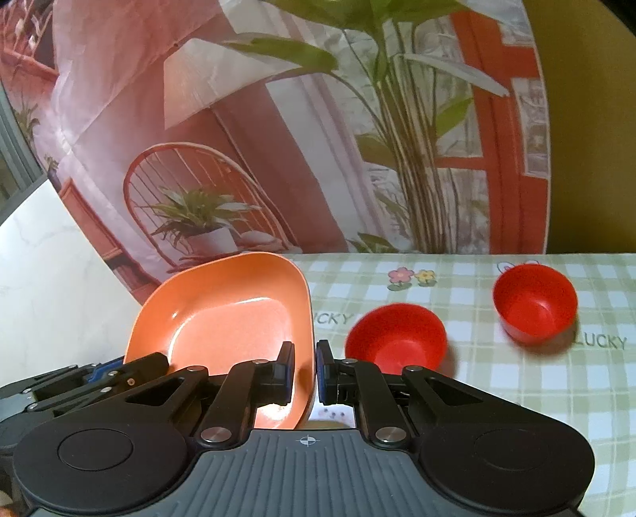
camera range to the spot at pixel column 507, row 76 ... 24.6 centimeters.
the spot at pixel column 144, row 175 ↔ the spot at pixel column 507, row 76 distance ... 70.5 centimeters.
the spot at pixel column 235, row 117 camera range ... 42.9 centimeters.
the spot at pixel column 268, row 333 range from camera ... 17.7 centimeters.
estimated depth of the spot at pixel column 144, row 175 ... 57.7 centimeters.
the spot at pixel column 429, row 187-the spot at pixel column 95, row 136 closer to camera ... The spot at pixel column 429, row 187.
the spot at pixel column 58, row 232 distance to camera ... 83.0 centimeters.
